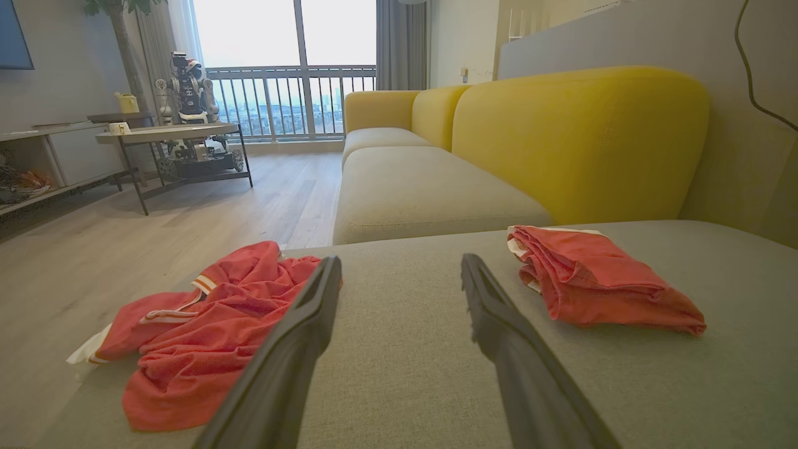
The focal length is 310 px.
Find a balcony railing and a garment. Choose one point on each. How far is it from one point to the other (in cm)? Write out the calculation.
Balcony railing: pixel (281, 100), depth ≈ 374.5 cm
Garment: pixel (195, 331), depth ≈ 26.6 cm
Offset across the image ≈ 220.6 cm
Depth offset = 374.5 - 26.6 = 347.9 cm
Distance = sqrt(offset across the image^2 + depth offset^2) = sqrt(220.6^2 + 347.9^2) = 411.9 cm
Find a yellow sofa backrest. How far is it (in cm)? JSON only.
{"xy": [588, 136], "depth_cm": 71.7}
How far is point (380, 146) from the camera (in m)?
1.774
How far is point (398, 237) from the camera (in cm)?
73.4
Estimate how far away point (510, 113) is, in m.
1.074
